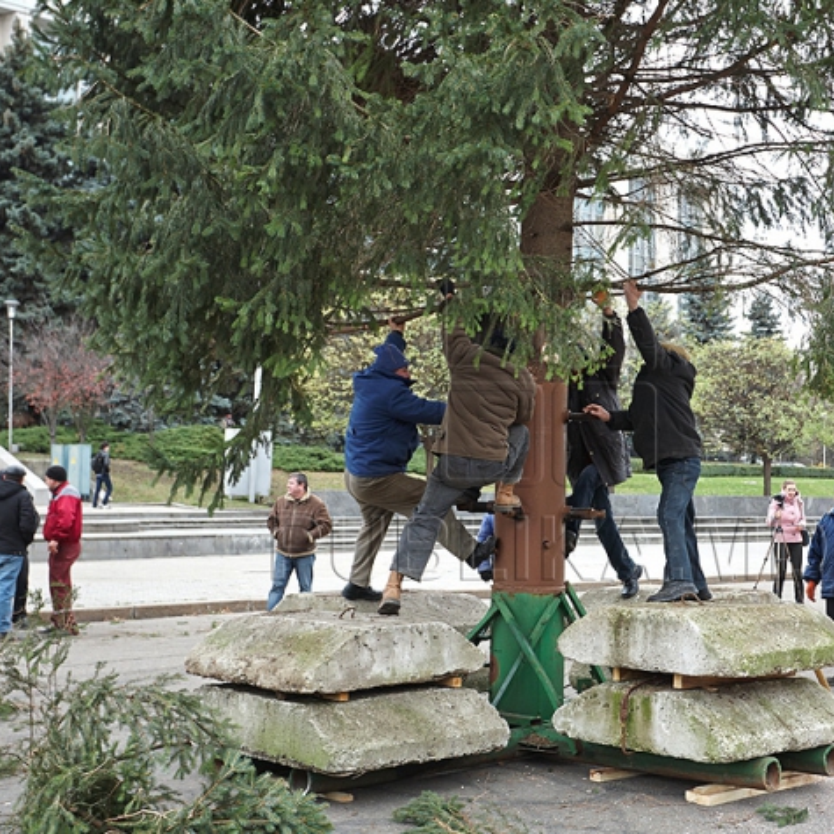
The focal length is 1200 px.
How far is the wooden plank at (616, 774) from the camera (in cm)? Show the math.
Endpoints: (589, 773), (638, 773)
Real span ≈ 27.9 cm
Span in the image = 638 − 589 = 49 px
Depth = focal length × real span / span in the image = 1200 × 27.9 / 49 = 683.3 cm
